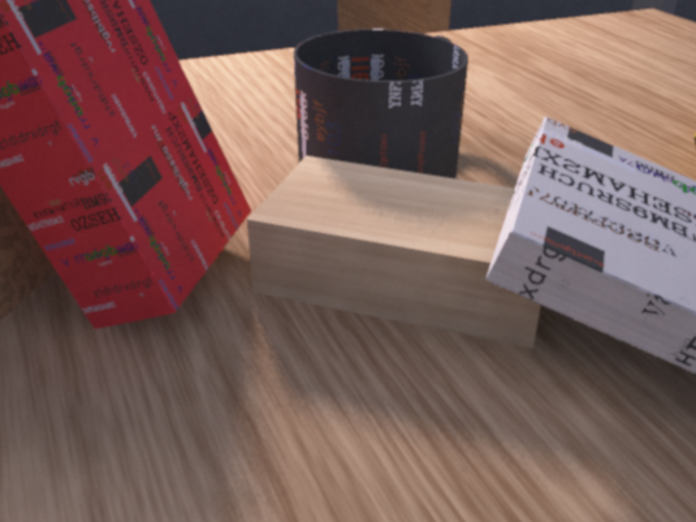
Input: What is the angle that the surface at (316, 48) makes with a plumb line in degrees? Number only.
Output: 0
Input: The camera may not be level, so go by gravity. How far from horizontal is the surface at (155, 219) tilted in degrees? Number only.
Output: 68
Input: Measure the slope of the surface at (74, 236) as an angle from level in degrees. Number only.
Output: 90
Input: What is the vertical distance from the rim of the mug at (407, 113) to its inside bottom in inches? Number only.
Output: 2.0
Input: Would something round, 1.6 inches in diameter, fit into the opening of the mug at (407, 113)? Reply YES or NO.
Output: YES
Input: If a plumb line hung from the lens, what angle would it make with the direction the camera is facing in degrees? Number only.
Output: 58
